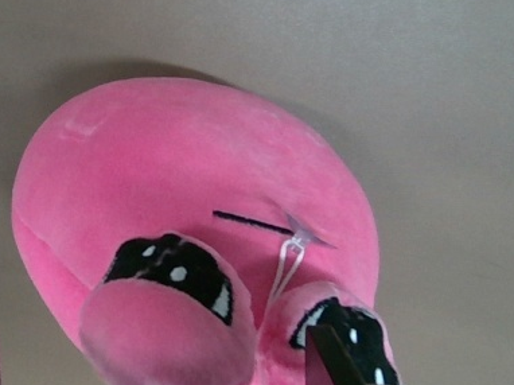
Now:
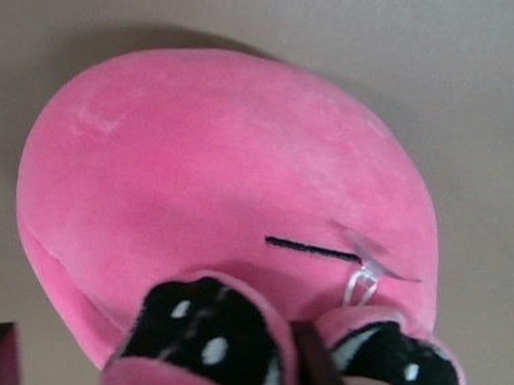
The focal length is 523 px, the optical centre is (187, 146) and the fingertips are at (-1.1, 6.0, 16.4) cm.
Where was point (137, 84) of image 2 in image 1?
[114, 99]
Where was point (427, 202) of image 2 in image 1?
[363, 204]
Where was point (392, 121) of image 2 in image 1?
[340, 146]
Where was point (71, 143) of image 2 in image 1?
[59, 146]
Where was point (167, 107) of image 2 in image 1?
[137, 114]
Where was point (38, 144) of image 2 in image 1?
[31, 151]
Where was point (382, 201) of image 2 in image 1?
[316, 192]
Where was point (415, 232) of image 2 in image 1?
[348, 222]
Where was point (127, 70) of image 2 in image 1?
[106, 91]
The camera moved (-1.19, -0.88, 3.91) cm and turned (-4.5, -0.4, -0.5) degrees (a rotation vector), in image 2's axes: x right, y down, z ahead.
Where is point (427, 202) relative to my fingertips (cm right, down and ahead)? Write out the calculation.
Same point in image 1: (363, 204)
Lens distortion: small
With the camera's turn undone = (363, 204) rotated by (4.5, 0.4, 0.5) degrees = (366, 164)
Disparity in x = 366 - 427 = -61 px
Pixels from centre = 366 - 187 = 179 px
Depth = (focal length * move right - pixels from centre * move ahead) / disparity = (523 * (-1.19) - 179 * 3.91) / (-61) = (-622.37 - 699.89) / (-61) = -1322.26 / (-61) = 21.7 cm
Right of the camera = (x - centre x) * depth / focal length = (427 - 187) * 21.7 / 523 = 10.0 cm
Down from the camera = (y - centre y) * depth / focal length = (202 - 146) * 21.7 / 523 = 2.3 cm
Offset = (right, down, depth) - fingertips = (10.0, 2.3, 21.7) - (-1.1, 6.0, 16.4) = (11.1, -3.7, 5.3) cm
Between the fingers? no
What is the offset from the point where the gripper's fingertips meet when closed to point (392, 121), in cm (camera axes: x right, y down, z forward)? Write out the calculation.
Same point in image 1: (340, 146)
Lens distortion: small
With the camera's turn undone = (340, 146) rotated by (4.5, 0.4, 0.5) degrees = (345, 106)
Disparity in x = 345 - 392 = -47 px
Pixels from centre = 345 - 187 = 158 px
Depth = (focal length * move right - pixels from centre * move ahead) / disparity = (523 * (-1.19) - 158 * 3.91) / (-47) = (-622.37 - 617.78) / (-47) = -1240.15 / (-47) = 26.4 cm
Right of the camera = (x - centre x) * depth / focal length = (392 - 187) * 26.4 / 523 = 10.3 cm
Down from the camera = (y - centre y) * depth / focal length = (121 - 146) * 26.4 / 523 = -1.3 cm
Offset = (right, down, depth) - fingertips = (10.3, -1.3, 26.4) - (-1.1, 6.0, 16.4) = (11.4, -7.3, 10.0) cm
Between the fingers? no
